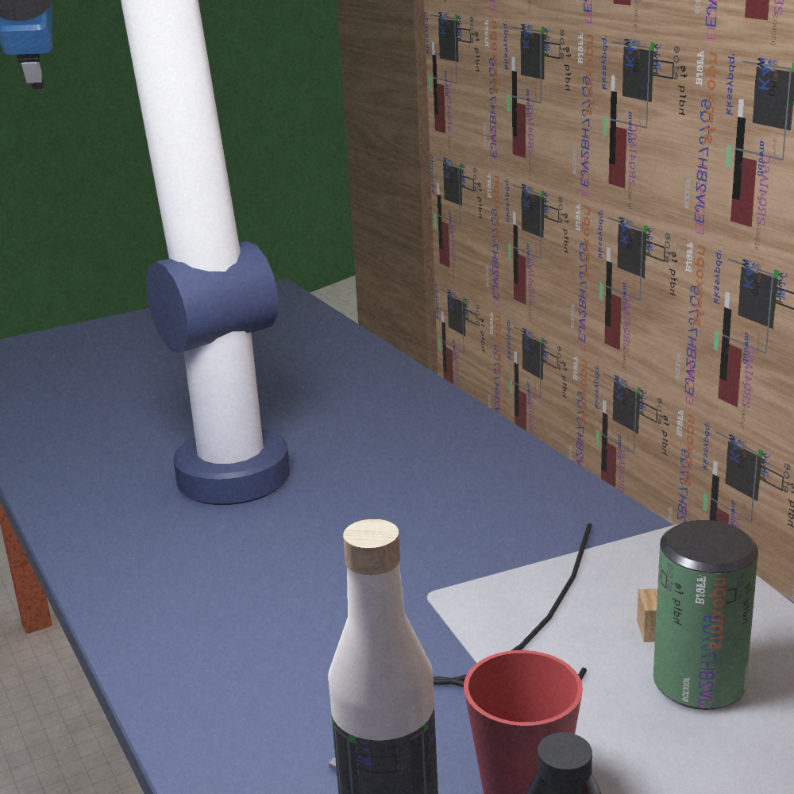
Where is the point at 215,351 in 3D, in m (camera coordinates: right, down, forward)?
(-0.170, -0.043, 1.098)

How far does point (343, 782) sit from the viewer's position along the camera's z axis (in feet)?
2.239

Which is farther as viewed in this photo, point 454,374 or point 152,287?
point 454,374

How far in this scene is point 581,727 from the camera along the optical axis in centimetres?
82.3

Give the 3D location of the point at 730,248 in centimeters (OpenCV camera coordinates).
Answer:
(36.9, -16.4, 129.4)

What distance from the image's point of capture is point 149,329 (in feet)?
5.252

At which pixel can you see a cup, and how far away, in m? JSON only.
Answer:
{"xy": [521, 699], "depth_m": 0.773}

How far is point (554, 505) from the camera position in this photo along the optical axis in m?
1.111

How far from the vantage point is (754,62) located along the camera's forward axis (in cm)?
119.9

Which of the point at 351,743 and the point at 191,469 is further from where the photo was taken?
the point at 191,469

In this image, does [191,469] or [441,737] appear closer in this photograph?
[441,737]

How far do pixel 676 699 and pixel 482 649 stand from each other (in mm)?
154

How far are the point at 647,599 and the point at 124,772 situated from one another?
1407 mm

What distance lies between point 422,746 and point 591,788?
0.097m

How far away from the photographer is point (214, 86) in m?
3.777

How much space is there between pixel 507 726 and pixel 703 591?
17.8 centimetres

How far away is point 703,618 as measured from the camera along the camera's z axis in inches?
31.43

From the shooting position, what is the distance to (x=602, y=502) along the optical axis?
1.112 m
